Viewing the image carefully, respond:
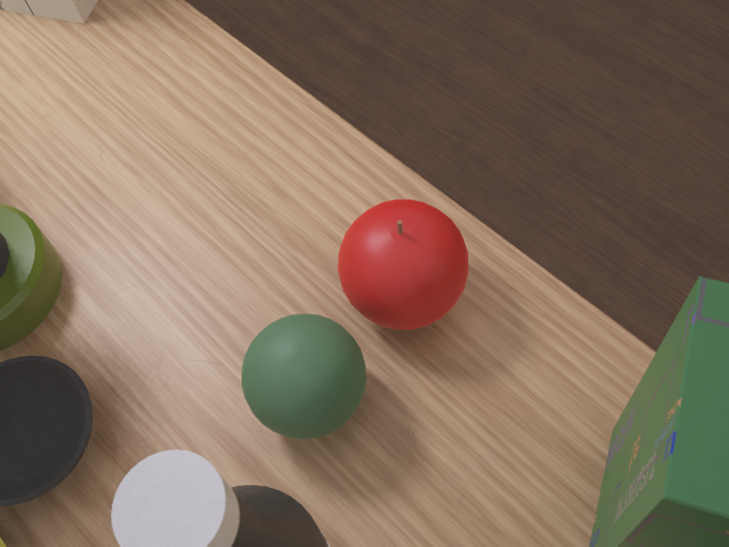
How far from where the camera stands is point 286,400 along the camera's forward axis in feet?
1.346

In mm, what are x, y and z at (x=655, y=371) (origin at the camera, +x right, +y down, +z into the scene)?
(121, 41, 344)

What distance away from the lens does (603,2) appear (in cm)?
144.7

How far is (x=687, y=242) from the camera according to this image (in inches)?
47.37

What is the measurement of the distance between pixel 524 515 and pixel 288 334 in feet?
0.509

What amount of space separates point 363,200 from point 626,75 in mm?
977

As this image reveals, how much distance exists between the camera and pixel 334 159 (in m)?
0.552

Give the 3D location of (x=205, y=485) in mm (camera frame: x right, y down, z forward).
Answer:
(-42, 55, 216)

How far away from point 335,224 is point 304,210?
0.024m

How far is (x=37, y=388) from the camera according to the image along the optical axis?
479 mm

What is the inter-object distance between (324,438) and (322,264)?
0.111 metres

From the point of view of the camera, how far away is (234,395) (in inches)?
18.73

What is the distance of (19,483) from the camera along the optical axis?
17.91 inches

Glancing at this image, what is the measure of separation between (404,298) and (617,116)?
1002 mm

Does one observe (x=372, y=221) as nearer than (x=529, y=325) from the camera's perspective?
Yes

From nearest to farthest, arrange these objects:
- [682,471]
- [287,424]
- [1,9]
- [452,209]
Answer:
[682,471] → [287,424] → [452,209] → [1,9]

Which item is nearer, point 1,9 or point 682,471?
point 682,471

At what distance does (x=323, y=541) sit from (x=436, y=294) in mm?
175

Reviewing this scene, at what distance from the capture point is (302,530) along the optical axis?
0.940ft

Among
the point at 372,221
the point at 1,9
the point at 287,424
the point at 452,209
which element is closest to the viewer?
the point at 287,424

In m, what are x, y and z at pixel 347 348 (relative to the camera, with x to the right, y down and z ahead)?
(-0.009, 0.039, 0.425)

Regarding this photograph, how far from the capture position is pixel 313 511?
0.440 metres

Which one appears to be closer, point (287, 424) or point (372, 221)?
point (287, 424)
